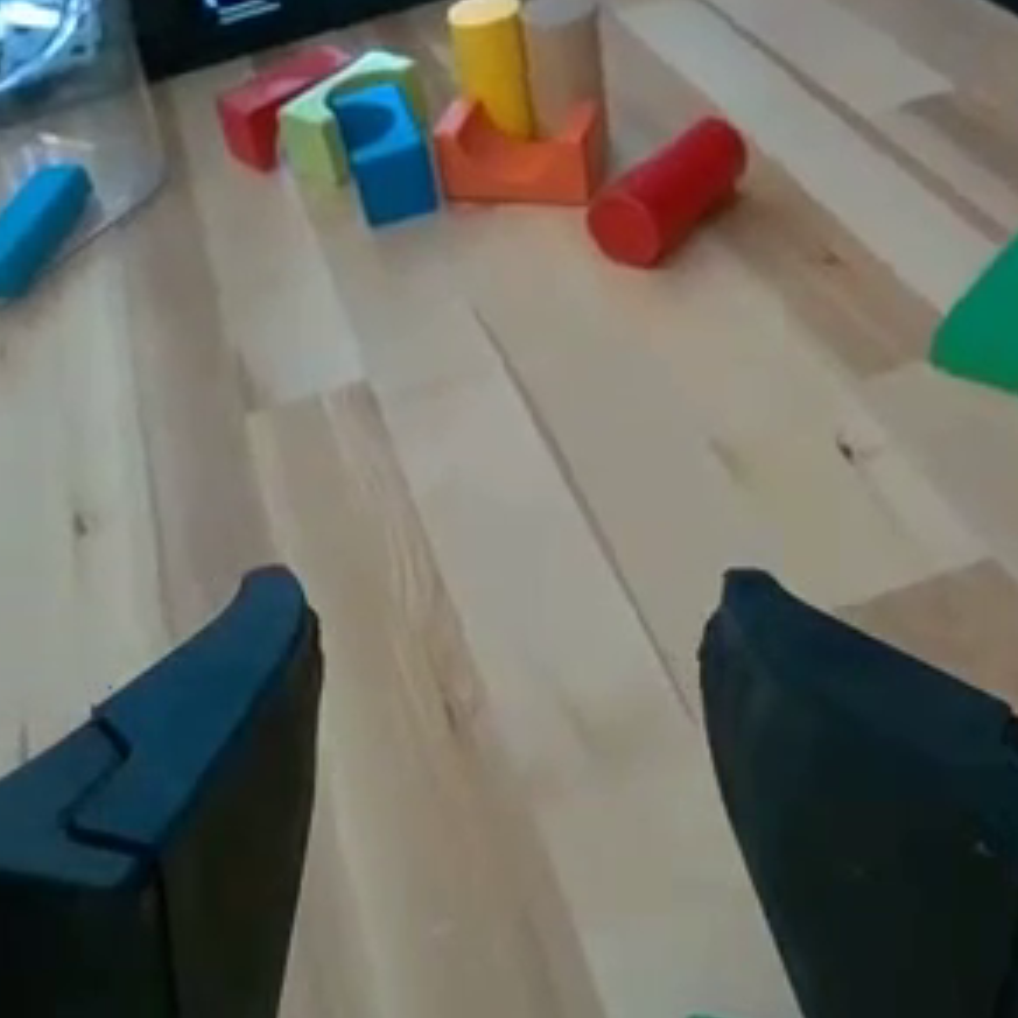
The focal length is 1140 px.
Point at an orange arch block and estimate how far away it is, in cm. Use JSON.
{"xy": [498, 173], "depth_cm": 44.4}
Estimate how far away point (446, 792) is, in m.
0.268
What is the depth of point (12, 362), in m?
0.434
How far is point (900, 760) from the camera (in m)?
0.070
